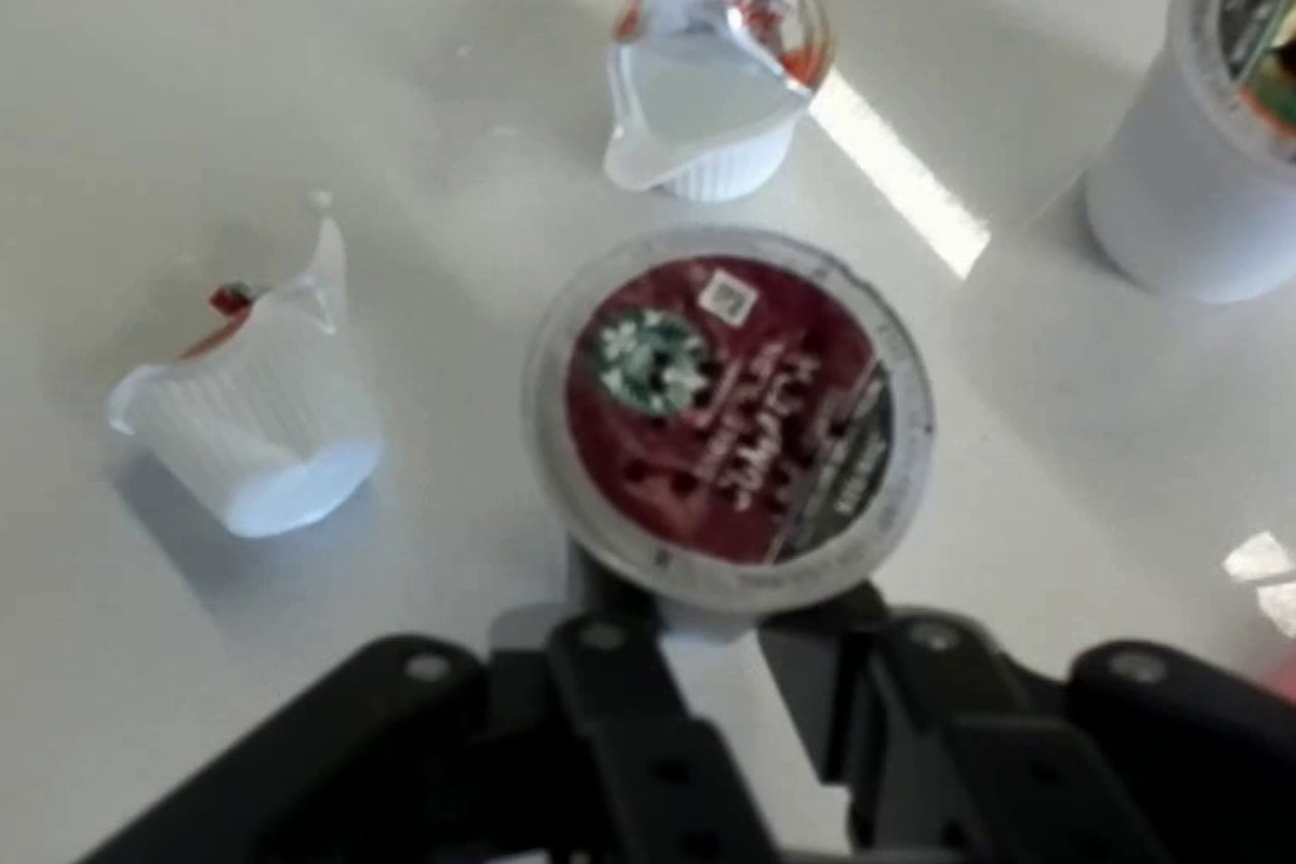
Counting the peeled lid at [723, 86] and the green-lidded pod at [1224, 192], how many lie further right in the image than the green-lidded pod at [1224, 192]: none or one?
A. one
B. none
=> B. none
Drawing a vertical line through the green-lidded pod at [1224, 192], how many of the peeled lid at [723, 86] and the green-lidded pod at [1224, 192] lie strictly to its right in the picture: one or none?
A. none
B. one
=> A. none
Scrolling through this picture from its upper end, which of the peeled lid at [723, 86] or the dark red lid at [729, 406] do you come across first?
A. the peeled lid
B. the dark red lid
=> A. the peeled lid
